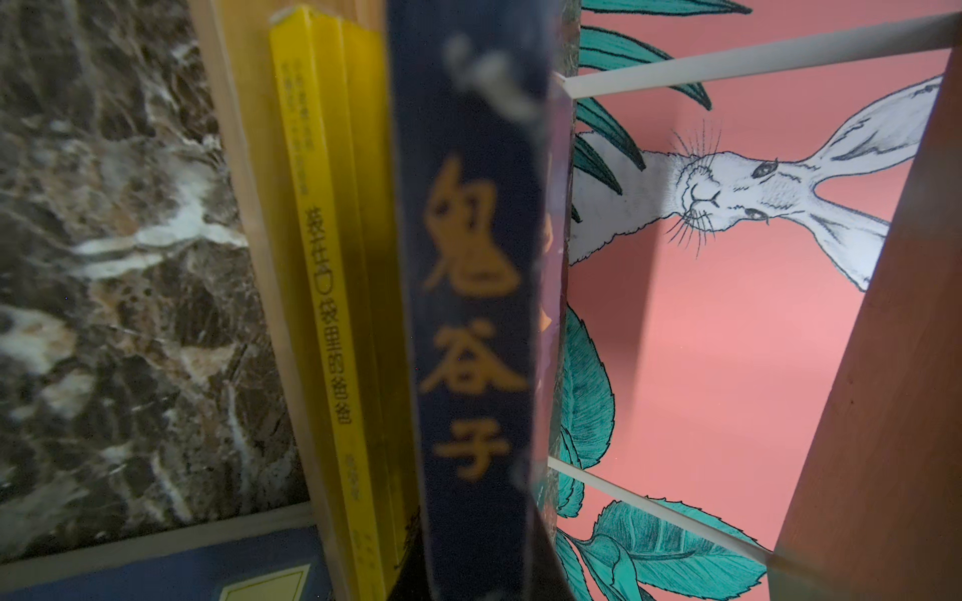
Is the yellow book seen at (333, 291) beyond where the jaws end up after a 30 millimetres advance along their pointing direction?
No
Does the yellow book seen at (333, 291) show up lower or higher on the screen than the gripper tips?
Higher
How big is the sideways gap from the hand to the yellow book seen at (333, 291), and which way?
Left 36 millimetres
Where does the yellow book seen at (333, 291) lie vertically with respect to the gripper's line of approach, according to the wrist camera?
Up 52 millimetres
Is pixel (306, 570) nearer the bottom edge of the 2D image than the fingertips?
Yes
